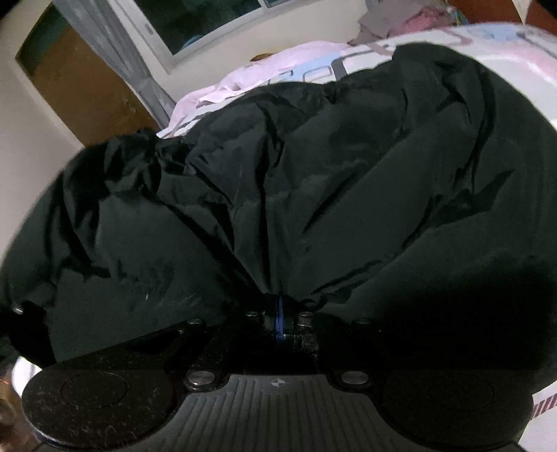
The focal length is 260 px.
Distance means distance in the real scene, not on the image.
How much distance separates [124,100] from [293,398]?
238.9 centimetres

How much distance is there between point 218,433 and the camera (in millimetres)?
46

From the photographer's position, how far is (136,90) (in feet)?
4.980

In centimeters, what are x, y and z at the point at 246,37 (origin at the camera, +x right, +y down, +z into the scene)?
(-23.8, -150.6, 144.3)

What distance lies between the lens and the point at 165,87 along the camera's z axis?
1.672 metres

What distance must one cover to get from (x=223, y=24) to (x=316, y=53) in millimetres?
1326

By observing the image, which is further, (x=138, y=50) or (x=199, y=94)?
(x=138, y=50)

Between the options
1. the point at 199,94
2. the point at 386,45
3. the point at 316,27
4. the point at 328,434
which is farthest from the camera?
the point at 316,27

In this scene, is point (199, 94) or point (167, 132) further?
point (199, 94)

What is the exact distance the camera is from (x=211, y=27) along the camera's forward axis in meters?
1.389

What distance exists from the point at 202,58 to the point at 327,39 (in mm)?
944

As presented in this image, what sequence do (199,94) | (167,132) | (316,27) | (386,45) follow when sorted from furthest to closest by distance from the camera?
(316,27) > (199,94) > (167,132) > (386,45)

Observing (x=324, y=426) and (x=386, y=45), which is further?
(x=386, y=45)

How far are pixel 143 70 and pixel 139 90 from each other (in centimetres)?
17.3

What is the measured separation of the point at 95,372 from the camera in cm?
5.1

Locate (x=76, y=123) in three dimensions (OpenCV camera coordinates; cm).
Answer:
(-192.5, -114.0, 169.5)

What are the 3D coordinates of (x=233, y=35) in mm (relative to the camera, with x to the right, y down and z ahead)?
(-332, -1526, 1435)

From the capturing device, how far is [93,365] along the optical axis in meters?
0.054

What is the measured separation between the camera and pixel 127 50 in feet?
4.220

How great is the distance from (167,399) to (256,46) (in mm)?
2075

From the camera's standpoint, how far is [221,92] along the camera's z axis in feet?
1.974

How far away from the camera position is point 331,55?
51.5 centimetres

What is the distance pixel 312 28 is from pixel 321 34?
0.079 m
